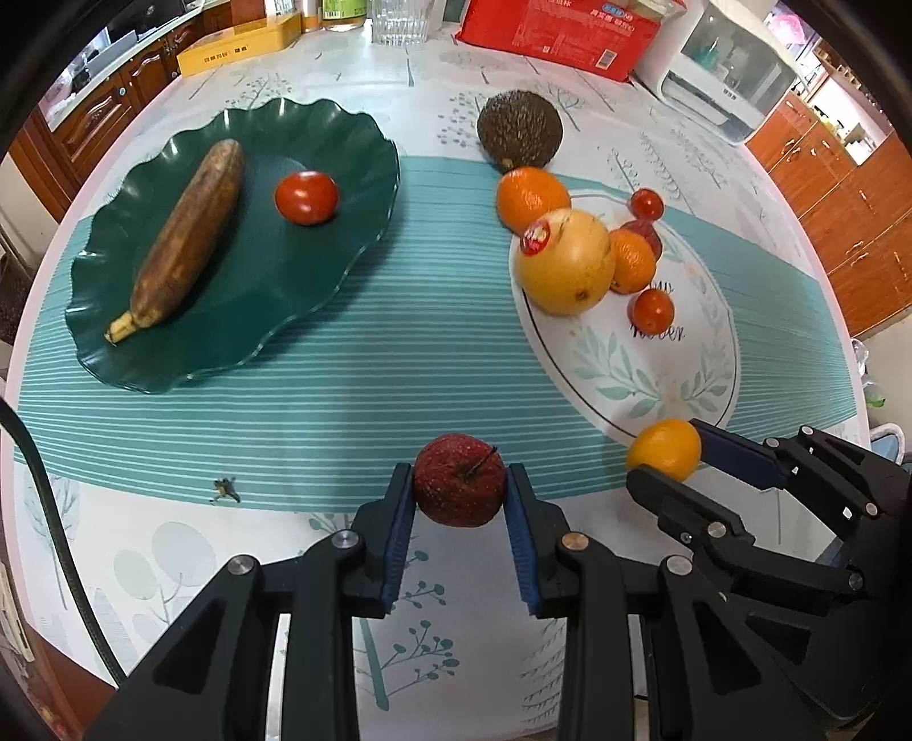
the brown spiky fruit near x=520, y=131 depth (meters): 0.178
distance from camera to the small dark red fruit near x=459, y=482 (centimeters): 10.5
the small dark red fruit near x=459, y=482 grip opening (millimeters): 29
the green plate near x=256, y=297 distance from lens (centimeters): 15.6
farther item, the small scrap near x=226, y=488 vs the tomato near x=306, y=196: tomato
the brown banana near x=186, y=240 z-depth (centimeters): 12.8
